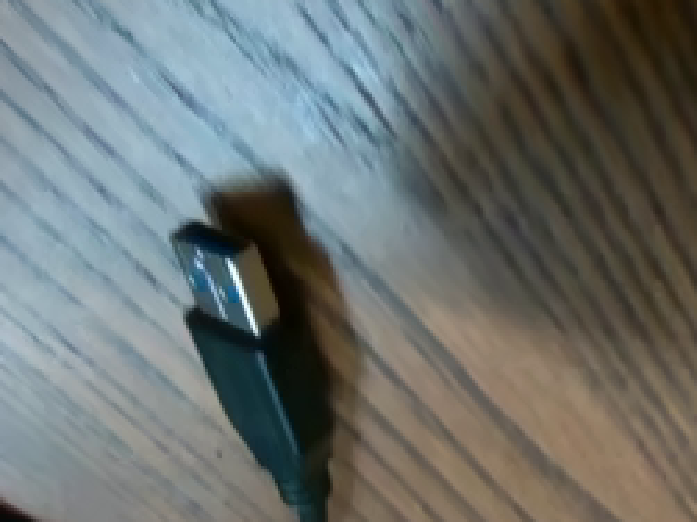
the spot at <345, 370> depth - 132 millimeters
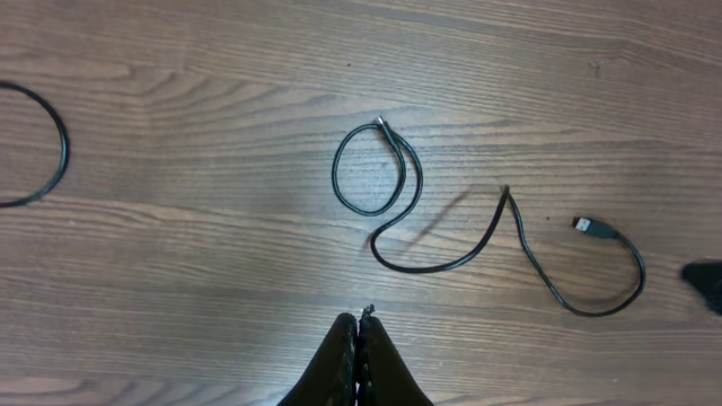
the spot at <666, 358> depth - 397 millimeters
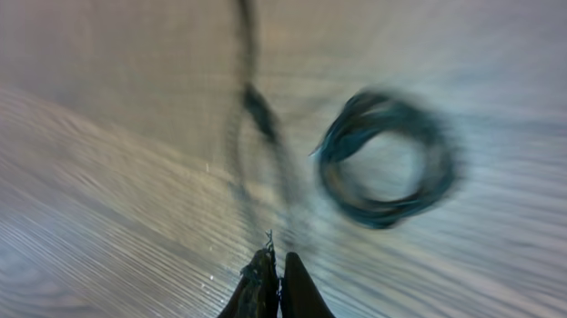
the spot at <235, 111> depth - 246 millimeters
